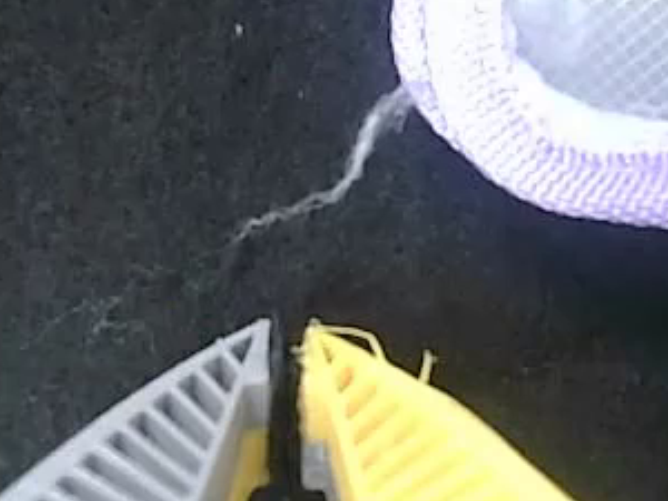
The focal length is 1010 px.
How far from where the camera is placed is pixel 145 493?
0.324 feet

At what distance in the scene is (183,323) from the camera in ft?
0.445

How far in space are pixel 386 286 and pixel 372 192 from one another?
1.3 centimetres

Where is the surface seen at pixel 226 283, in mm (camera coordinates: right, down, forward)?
(-14, 4, 136)

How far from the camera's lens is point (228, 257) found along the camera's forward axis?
0.136 metres

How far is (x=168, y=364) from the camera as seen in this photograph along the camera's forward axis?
13.5 cm

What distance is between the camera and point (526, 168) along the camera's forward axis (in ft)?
0.406

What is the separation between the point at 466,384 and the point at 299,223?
3.1 centimetres

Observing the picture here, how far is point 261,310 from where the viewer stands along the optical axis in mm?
136

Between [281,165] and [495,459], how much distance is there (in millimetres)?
52

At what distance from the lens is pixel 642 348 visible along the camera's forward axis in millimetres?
138

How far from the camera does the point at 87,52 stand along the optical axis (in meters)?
0.135

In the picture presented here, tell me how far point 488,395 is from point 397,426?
0.032 metres

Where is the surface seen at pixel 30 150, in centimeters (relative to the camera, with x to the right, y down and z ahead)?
(-4.1, -1.3, 13.5)

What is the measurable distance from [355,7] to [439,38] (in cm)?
1.7

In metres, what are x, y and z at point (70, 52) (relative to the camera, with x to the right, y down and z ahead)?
(-0.036, -0.027, 0.135)

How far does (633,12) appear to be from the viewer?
0.425ft

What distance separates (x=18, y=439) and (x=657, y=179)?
8.6 centimetres
